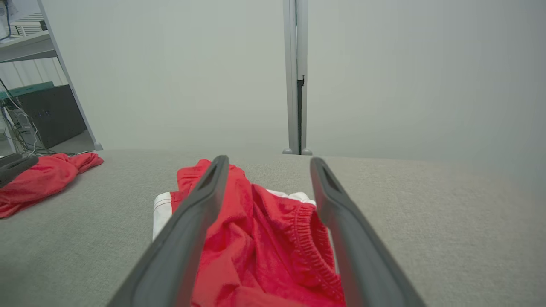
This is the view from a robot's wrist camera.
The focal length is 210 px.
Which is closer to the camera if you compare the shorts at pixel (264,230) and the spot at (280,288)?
spot at (280,288)
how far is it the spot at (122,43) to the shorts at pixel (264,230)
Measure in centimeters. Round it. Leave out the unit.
92
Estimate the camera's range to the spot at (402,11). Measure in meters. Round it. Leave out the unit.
0.53
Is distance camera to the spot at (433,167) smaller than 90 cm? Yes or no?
Yes.
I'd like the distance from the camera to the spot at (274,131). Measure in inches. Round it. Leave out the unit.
30
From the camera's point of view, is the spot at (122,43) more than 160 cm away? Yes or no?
No.
